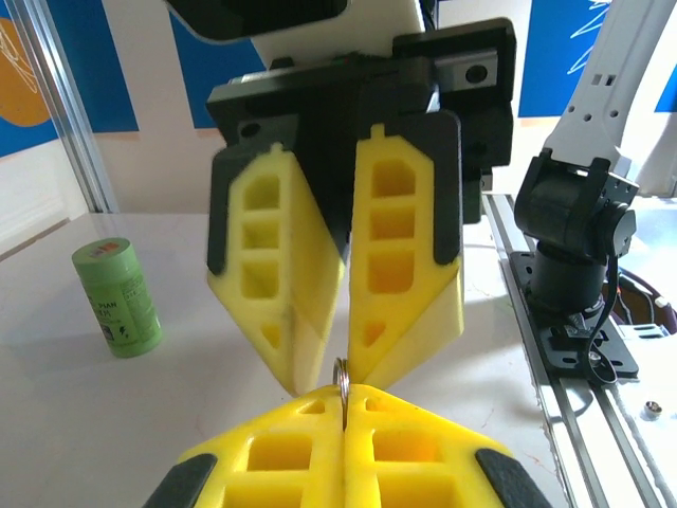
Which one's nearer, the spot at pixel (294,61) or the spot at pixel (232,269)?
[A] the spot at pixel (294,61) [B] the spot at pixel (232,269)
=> [B] the spot at pixel (232,269)
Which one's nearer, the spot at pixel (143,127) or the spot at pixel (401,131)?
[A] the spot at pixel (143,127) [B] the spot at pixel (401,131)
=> [B] the spot at pixel (401,131)
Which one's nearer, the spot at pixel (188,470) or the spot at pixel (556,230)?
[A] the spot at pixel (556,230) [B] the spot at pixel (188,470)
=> [B] the spot at pixel (188,470)
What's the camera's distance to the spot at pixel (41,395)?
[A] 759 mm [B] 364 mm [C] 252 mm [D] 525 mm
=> [B] 364 mm
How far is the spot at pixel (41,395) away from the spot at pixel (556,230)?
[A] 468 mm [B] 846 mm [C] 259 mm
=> [A] 468 mm
